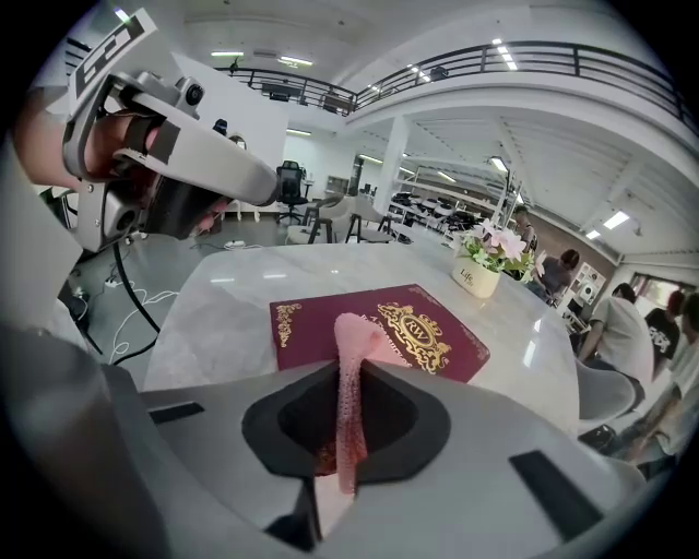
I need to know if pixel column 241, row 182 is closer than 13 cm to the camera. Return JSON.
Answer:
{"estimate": true}
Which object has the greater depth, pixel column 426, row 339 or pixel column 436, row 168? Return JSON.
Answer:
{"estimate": "pixel column 436, row 168"}
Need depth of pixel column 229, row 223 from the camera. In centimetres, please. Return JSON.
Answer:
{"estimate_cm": 241.0}
